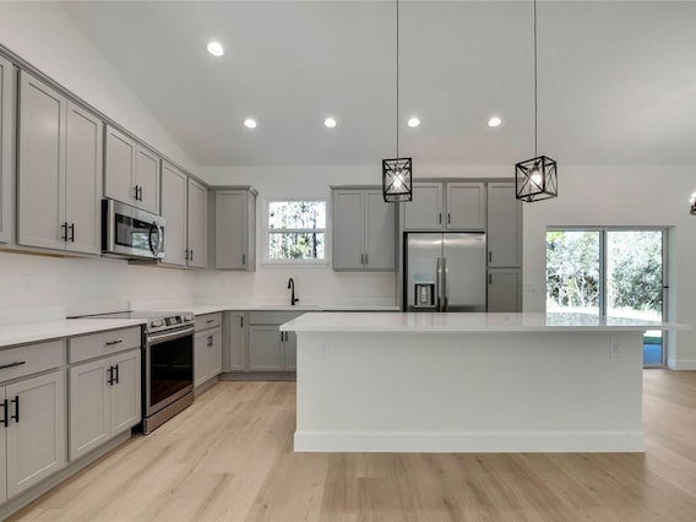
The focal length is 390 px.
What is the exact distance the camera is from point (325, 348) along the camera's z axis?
280 centimetres

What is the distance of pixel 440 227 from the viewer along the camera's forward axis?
15.9ft

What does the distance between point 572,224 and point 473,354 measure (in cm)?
358

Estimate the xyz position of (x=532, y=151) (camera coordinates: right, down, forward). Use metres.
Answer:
(2.38, -1.42, 5.17)

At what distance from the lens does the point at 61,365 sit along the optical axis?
2.20 m

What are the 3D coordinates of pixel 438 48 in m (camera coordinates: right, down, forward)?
(0.86, -2.04, 3.79)

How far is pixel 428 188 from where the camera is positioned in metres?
4.89

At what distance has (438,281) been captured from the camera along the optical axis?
4.75m

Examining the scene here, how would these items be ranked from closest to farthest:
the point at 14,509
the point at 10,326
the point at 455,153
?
1. the point at 14,509
2. the point at 10,326
3. the point at 455,153

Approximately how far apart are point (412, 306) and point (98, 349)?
3.30 metres

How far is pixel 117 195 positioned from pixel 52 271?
2.51 feet

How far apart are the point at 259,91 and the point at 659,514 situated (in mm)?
4563

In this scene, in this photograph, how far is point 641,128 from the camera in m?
4.81

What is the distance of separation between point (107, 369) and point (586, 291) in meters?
5.84

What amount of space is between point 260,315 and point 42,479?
2.80 meters

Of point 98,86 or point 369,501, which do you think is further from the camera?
point 98,86

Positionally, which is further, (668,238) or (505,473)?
(668,238)

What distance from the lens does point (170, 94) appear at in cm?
418

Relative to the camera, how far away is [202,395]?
4115mm

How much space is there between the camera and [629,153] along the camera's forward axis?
17.3 ft

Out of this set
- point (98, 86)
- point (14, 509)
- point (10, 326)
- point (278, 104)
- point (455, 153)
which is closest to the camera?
point (14, 509)

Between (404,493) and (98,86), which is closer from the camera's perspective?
(404,493)

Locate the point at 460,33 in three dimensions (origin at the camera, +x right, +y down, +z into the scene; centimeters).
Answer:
(103, -210, 365)
